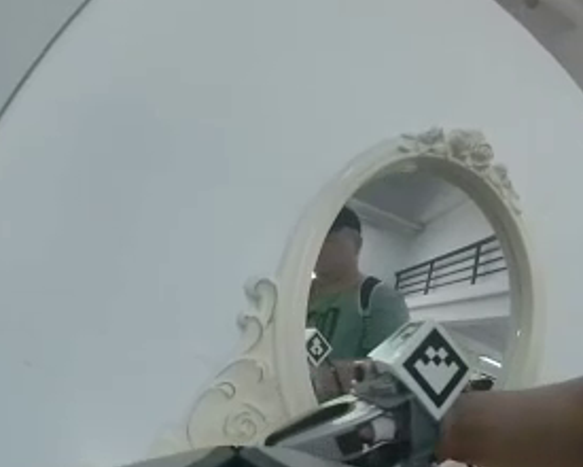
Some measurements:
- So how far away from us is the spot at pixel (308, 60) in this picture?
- 66.6 cm
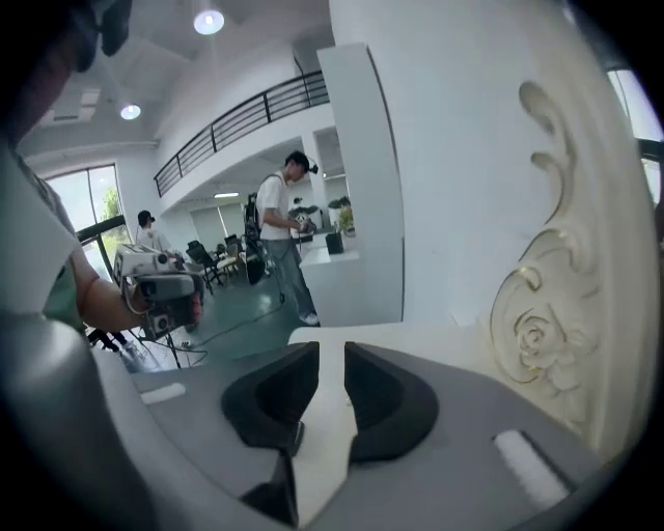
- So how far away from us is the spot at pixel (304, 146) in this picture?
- 217.9 cm
